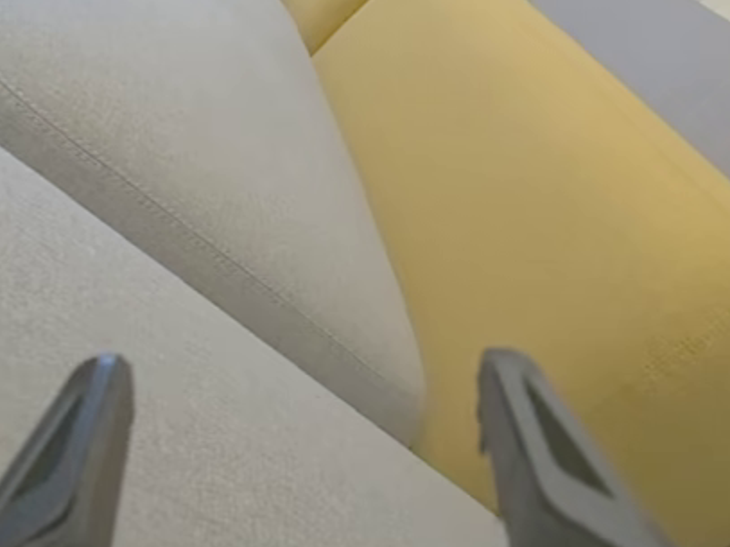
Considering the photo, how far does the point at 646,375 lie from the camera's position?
790 mm

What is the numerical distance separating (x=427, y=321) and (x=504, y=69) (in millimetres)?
429

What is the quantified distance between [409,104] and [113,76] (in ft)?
2.353

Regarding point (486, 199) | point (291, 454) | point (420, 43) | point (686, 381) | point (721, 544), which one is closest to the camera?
point (291, 454)

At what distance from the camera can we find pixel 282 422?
1.486 ft

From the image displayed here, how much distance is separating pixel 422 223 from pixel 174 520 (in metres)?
0.812

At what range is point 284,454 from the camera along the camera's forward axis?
42.6 centimetres

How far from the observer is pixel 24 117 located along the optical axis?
583 mm

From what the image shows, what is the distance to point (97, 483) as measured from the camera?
0.281 ft

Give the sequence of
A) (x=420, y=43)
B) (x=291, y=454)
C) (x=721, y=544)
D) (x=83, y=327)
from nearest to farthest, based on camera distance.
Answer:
(x=83, y=327), (x=291, y=454), (x=721, y=544), (x=420, y=43)

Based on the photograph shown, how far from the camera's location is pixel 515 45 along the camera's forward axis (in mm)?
1263

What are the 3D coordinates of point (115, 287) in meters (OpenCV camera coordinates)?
(-0.121, 0.007, 0.418)

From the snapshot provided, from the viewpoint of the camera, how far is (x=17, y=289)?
34.3 centimetres

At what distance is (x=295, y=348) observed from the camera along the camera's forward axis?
2.389ft

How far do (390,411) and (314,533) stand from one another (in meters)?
0.418

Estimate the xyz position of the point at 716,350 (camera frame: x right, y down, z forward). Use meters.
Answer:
(0.304, 0.068, 0.782)

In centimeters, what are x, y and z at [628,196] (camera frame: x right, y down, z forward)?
(26.8, -7.8, 92.1)

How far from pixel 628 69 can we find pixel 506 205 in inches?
27.85

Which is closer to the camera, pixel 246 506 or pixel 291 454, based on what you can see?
pixel 246 506

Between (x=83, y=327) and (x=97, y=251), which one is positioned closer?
(x=83, y=327)

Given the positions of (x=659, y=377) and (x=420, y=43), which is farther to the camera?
(x=420, y=43)

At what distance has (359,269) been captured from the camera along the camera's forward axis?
85.2 centimetres

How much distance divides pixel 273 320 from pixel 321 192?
234 millimetres
